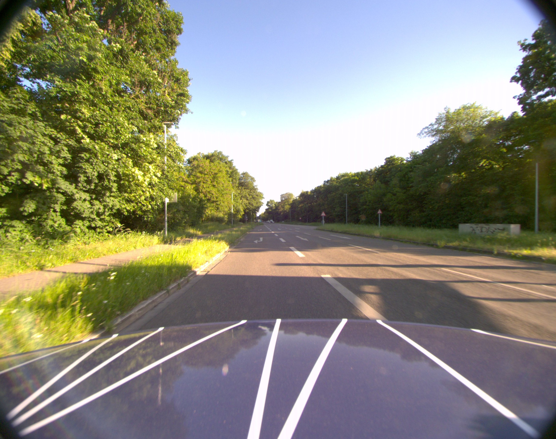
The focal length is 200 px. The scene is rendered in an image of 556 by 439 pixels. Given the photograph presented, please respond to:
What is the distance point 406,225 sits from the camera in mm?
33912

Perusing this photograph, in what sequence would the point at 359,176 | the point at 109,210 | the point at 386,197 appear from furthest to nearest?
the point at 359,176, the point at 386,197, the point at 109,210

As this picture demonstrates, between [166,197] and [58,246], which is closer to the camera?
[58,246]

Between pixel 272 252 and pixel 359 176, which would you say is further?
pixel 359 176

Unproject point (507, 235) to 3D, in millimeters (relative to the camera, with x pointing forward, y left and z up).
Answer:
(9164, -10739, -636)

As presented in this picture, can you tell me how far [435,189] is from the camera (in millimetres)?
25735

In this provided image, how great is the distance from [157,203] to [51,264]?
245 inches

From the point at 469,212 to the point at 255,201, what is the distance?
55.0 m

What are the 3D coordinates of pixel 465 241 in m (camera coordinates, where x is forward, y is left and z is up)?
(9.74, -9.30, -0.98)

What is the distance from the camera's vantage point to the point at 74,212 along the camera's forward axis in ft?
28.3

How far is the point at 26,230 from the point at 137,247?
366cm

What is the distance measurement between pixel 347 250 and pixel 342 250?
0.40m

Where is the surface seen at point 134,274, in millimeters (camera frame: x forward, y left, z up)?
(5047, 3747, -1351)

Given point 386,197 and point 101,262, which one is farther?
point 386,197

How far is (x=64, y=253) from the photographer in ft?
24.9

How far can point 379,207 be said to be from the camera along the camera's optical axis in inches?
1492

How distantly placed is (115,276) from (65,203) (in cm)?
612

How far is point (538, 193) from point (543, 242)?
18.1 metres

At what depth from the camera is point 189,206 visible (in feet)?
63.0

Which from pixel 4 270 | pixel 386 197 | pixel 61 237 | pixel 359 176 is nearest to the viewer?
pixel 4 270

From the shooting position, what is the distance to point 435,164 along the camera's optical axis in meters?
26.8

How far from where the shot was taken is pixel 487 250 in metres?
8.05

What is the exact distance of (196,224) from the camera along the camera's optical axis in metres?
25.9
